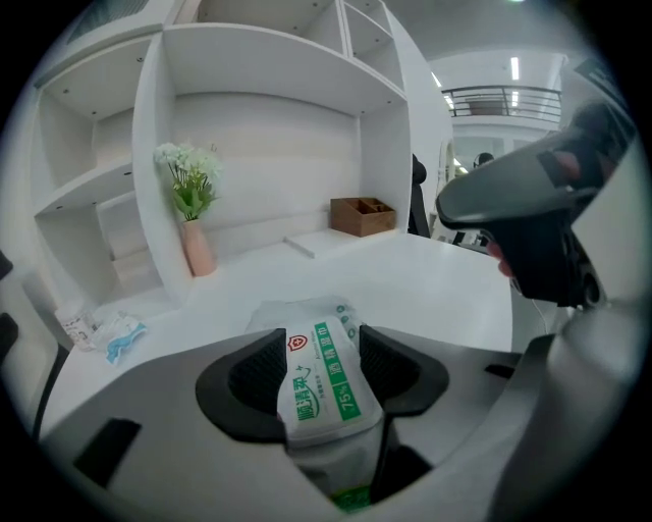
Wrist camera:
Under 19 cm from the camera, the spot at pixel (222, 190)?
No.

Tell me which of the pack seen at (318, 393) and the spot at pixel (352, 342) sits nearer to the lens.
The pack seen at (318, 393).

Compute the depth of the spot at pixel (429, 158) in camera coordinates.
102.0 cm.

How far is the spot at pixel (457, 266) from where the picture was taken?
29.0 cm.

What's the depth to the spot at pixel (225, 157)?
34.5 cm.

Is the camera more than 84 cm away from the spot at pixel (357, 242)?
No.

